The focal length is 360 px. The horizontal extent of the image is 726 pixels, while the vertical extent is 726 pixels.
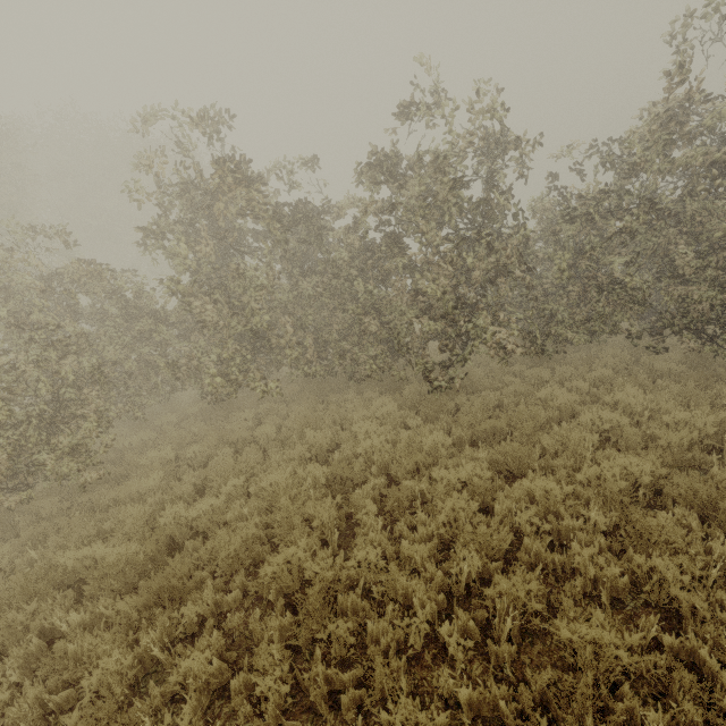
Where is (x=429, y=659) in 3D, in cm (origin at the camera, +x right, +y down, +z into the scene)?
(68, 304, 371)

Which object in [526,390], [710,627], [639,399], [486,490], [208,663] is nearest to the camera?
[710,627]

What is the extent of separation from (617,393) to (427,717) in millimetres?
6616

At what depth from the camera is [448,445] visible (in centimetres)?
707

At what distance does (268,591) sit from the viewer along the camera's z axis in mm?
4746

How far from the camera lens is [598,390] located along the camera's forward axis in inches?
316

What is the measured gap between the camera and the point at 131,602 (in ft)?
15.1

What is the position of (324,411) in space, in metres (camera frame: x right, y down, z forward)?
(-1.02, 1.29, 9.70)

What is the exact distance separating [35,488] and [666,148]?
14260 mm

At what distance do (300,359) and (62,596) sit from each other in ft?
21.1

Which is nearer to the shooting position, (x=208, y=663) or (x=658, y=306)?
(x=208, y=663)

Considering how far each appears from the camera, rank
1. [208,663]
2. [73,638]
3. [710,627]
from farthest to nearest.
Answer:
[73,638] > [208,663] > [710,627]

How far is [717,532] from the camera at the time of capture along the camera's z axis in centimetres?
420

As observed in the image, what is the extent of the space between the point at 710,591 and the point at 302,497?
5.06 metres

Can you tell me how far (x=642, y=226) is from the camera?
7477 mm

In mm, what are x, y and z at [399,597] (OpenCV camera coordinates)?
(436, 2768, 4289)

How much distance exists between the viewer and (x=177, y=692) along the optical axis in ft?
12.2

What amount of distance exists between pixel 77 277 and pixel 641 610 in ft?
39.2

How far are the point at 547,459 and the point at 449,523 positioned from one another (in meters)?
2.07

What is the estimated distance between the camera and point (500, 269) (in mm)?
8578

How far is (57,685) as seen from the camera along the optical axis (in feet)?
12.9

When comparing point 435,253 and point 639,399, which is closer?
point 639,399

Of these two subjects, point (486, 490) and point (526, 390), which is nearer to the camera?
point (486, 490)
